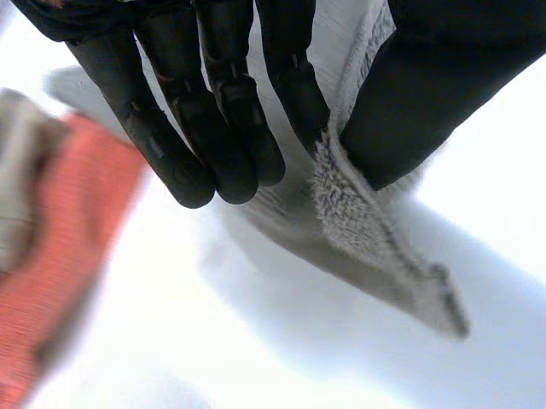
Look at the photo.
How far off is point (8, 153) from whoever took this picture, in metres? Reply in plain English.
The distance from the camera to point (8, 153) is 0.237 m.
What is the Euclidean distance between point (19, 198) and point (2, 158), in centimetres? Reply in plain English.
The direct distance between point (19, 198) and point (2, 158) works out to 3.2 cm.
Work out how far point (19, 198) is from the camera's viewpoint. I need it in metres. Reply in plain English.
Point (19, 198) appears at a camera distance of 0.231 m.
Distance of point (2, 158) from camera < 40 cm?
Yes.
